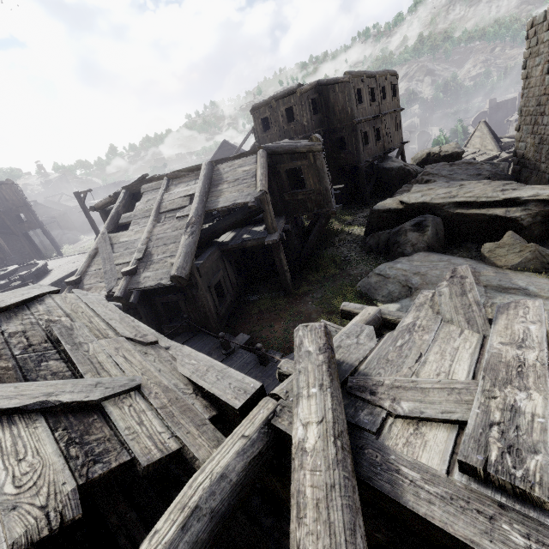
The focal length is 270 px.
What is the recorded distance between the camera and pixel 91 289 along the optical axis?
969cm

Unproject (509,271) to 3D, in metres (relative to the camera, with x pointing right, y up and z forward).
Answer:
(7.79, 0.10, 9.09)

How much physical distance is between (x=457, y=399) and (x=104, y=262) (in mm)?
11165

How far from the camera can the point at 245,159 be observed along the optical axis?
1148 centimetres

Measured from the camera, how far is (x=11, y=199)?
99.2 feet

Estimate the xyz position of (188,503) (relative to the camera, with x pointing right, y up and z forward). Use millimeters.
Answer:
(-629, -1667, 2002)

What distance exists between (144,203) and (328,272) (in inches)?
342

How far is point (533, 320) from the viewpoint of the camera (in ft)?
10.9

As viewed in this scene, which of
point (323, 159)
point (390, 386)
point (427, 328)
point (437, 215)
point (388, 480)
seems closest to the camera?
point (388, 480)

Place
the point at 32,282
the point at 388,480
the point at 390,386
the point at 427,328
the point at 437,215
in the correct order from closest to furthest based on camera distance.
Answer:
the point at 388,480
the point at 390,386
the point at 427,328
the point at 437,215
the point at 32,282

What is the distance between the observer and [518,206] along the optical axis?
10766mm

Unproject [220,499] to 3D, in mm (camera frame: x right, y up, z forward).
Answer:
(-409, -1690, 2061)

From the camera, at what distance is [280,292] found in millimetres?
11891

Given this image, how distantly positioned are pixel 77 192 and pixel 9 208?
1754cm

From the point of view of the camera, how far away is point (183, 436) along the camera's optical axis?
2.62 m

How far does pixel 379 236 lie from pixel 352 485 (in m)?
12.7

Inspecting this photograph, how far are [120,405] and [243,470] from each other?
4.62ft

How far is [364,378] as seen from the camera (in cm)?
278

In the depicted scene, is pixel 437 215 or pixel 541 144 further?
pixel 541 144

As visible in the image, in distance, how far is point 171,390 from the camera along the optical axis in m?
3.21

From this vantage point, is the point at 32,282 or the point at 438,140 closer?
the point at 32,282

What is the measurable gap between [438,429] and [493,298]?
7.20 metres
